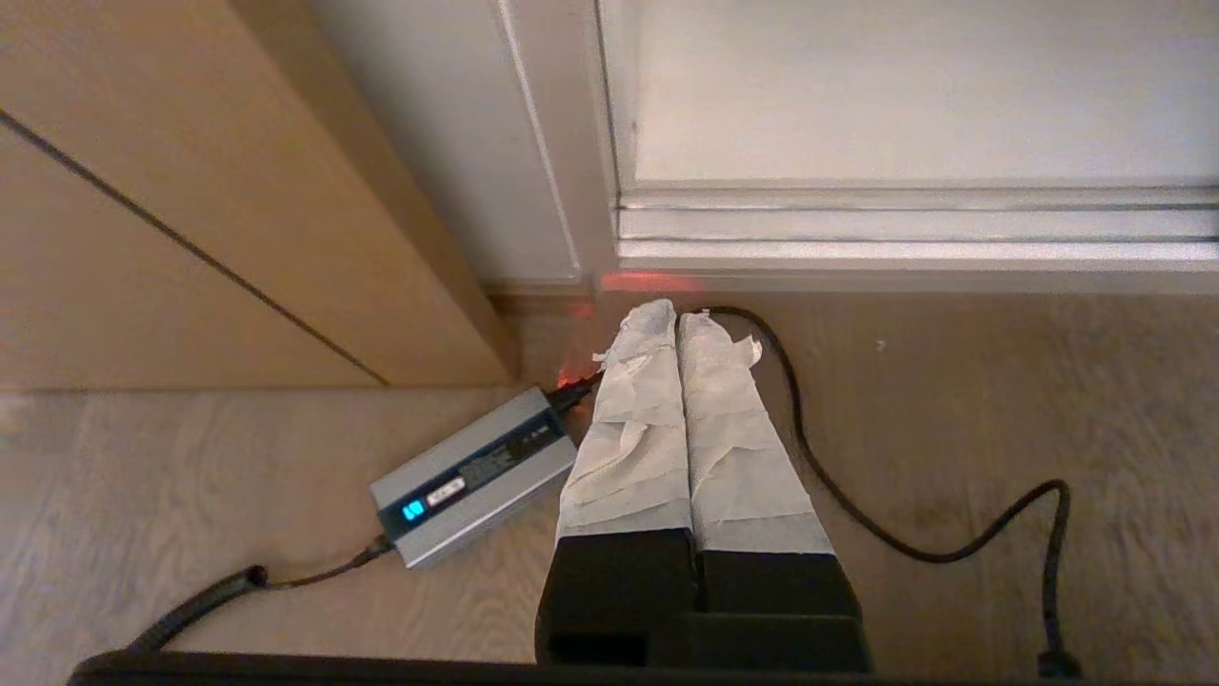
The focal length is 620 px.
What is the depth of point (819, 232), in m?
0.729
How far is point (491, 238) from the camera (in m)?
0.655
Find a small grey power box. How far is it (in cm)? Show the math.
Pixel: (463, 484)
Endpoints: (385, 533), (562, 426)
Size in pixels = √((562 - 385)² + (533 - 426)²) = 207 px
True size ≈ 21.9 cm
Distance from the camera = focal length · true size / size in pixels = 620 · 21.9 / 207 = 65.6 cm
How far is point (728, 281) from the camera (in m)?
0.764
